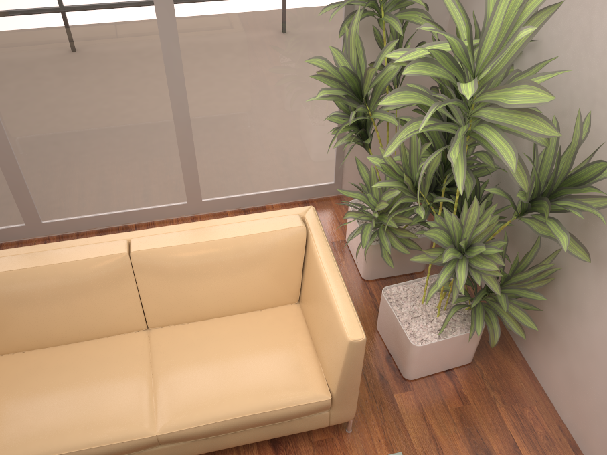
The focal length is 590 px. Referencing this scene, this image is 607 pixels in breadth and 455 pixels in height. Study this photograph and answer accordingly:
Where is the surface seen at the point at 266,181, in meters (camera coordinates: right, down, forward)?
(-0.25, -0.31, 4.04)

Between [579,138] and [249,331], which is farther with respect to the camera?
[249,331]

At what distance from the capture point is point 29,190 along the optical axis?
3661 mm

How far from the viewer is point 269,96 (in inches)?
143

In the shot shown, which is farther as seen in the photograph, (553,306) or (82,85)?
(82,85)

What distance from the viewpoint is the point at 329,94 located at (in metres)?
2.73

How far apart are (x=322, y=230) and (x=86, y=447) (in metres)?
1.39

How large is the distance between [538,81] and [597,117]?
69 cm

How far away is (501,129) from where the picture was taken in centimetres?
207

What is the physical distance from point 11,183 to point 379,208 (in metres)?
2.21

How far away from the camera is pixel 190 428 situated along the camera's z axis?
2440 millimetres

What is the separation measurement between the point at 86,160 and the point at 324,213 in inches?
61.5

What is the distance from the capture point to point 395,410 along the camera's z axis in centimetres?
295

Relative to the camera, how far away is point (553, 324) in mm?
2897

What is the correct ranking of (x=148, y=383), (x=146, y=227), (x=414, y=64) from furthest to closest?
(x=146, y=227) > (x=148, y=383) > (x=414, y=64)

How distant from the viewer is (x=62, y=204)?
149 inches

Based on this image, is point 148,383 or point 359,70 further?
point 359,70

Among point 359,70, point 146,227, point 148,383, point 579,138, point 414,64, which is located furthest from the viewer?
point 146,227

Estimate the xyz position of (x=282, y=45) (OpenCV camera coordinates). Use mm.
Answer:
(-119, -1022, 3452)

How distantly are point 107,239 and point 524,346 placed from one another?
88.6 inches

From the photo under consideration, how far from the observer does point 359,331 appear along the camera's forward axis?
2.33 m

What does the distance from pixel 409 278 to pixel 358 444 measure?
120cm

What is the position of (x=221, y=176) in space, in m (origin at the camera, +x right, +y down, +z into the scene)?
(-0.54, -0.33, 3.93)
